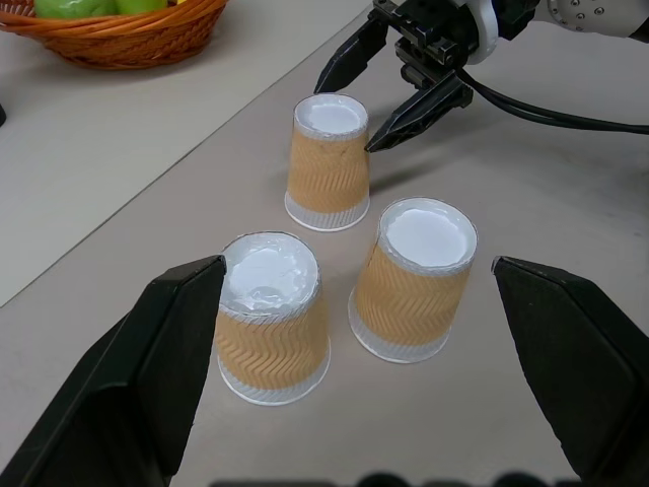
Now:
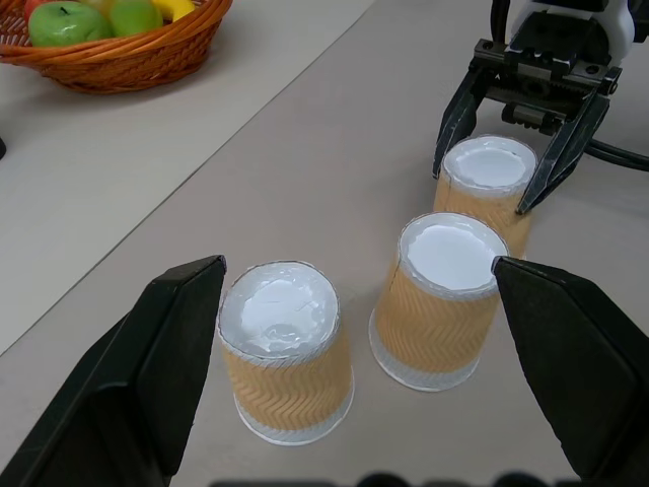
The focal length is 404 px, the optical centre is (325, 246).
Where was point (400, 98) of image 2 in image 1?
[393, 94]
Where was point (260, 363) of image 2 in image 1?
[244, 319]
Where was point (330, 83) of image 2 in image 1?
hidden
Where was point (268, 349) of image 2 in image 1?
[252, 307]
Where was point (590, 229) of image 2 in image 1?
[561, 226]
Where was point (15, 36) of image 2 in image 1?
[19, 5]
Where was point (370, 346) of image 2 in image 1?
[348, 320]
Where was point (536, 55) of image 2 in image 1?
moved
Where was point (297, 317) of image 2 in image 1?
[281, 281]
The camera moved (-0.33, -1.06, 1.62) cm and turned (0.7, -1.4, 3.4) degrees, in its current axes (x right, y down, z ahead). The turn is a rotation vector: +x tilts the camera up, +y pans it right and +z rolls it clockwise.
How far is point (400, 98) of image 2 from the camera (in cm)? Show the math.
Match in image 1: (393, 94)
Lens distortion: small
Without the rotation = (393, 94) rotated by (-0.7, 1.4, -3.4) degrees = (394, 95)
Shift in x = 394 − 400 = -6 px, too small to triangulate
Depth ≈ 41.9 cm
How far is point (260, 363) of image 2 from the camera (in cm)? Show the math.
Match in image 1: (244, 319)
Lens distortion: small
Without the rotation = (244, 319) rotated by (-0.7, 1.4, -3.4) degrees = (259, 328)
Shift in y = 328 − 363 = -35 px
Pixels from centre = 328 − 246 = 82 px
Depth = (focal length × move down − pixels from centre × move ahead) ÷ shift = (404 × (-1.06) − 82 × 1.62) ÷ (-35) = (-428.24 − 132.84) ÷ (-35) = -561.08 ÷ (-35) = 16.0 cm
